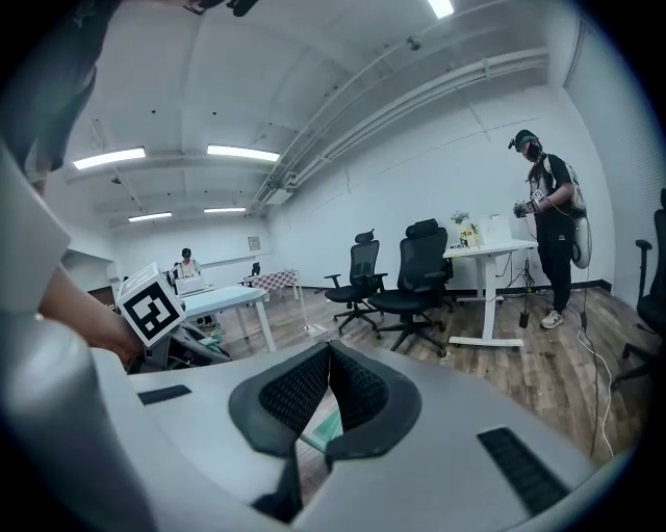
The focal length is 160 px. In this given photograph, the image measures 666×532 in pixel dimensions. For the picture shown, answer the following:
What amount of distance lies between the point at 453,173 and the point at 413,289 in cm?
168.3

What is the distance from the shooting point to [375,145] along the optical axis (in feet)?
7.58

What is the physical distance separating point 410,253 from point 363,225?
1486mm

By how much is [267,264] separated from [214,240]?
2112 mm

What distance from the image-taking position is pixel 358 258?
2.06 meters

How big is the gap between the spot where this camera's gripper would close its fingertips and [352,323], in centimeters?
191.0

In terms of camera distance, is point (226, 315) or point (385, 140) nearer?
point (385, 140)

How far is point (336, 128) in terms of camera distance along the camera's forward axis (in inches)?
99.25

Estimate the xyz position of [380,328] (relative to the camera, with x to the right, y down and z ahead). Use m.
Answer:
(0.474, 0.629, 1.415)

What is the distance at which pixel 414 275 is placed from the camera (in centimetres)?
137.6

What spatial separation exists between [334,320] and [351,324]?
0.28 m

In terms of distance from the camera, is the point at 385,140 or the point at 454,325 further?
the point at 385,140

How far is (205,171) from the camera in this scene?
108.83 inches

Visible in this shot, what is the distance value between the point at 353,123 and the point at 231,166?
2.66m

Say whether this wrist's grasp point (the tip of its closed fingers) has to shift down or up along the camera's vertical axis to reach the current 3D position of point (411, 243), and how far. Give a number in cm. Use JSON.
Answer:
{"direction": "up", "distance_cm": 26.0}

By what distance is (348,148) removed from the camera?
2320mm

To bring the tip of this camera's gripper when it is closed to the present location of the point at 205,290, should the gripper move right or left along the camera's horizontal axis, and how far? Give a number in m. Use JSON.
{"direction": "left", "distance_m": 2.066}

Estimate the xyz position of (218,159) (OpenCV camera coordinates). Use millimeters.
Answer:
(-2421, -2239, 2563)

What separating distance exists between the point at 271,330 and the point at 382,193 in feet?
9.04

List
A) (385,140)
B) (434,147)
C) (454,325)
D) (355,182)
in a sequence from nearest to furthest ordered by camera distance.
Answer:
(454,325)
(434,147)
(385,140)
(355,182)

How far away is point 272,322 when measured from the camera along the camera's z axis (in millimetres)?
2374

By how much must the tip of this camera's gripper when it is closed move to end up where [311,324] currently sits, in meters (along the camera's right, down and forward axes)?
(-0.240, 0.722, 1.805)

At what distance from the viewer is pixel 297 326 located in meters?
2.07

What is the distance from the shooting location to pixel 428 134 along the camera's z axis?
5.453 feet

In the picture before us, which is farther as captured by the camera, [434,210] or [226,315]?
[226,315]

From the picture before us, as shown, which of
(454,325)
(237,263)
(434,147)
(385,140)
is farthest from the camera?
(237,263)

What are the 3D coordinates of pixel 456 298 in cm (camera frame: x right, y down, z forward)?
(162.0, 45.4, 169.7)
